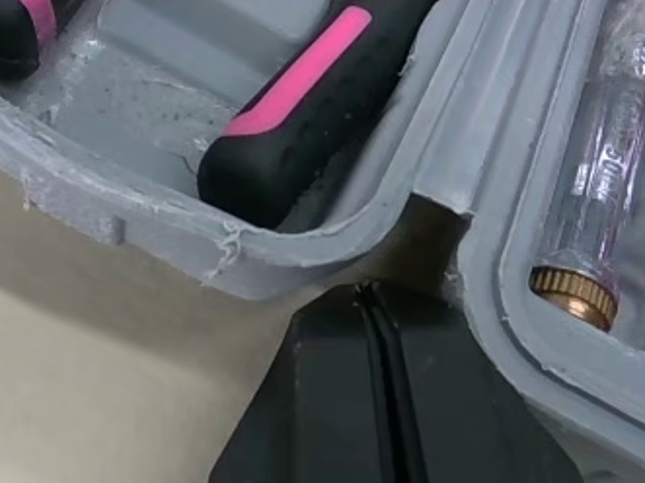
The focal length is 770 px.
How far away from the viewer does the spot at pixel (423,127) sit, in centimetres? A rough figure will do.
9 cm

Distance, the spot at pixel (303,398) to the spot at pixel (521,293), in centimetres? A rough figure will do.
3 cm

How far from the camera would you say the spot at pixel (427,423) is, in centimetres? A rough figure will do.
7 cm

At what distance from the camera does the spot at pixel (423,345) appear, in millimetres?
77 mm

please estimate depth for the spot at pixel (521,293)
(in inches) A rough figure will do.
3 in

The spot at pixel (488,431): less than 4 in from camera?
yep

